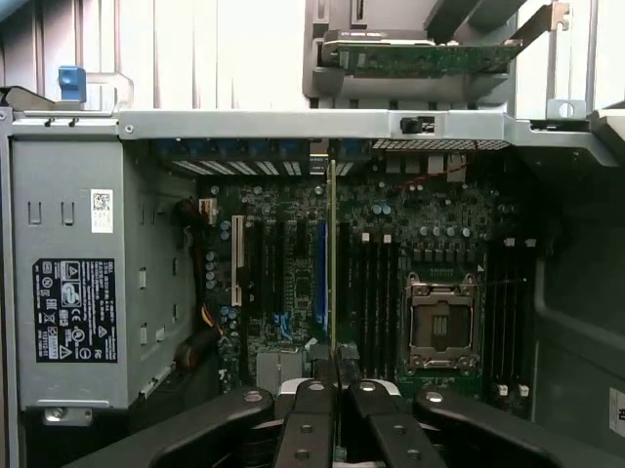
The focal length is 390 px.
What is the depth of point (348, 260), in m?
0.373
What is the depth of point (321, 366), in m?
0.135
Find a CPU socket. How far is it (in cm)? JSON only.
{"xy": [439, 317], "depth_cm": 37.4}
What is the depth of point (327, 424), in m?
0.086
